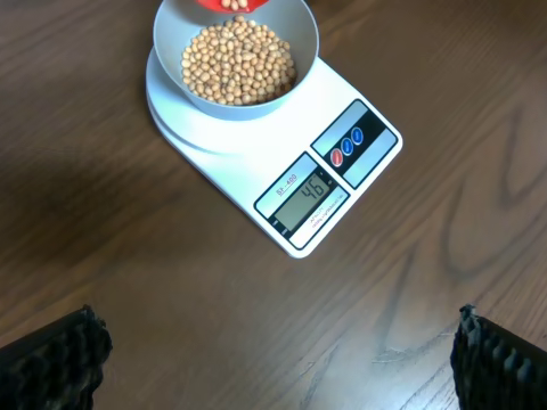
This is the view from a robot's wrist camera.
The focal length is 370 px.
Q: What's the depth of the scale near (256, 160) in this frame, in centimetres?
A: ~31.3 centimetres
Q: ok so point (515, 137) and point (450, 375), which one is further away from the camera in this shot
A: point (515, 137)
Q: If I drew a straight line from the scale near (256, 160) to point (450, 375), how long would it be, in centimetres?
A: ~24.5 centimetres
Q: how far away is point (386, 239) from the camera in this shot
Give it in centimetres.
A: ~33.1 centimetres
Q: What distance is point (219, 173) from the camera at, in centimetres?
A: ~30.8 centimetres
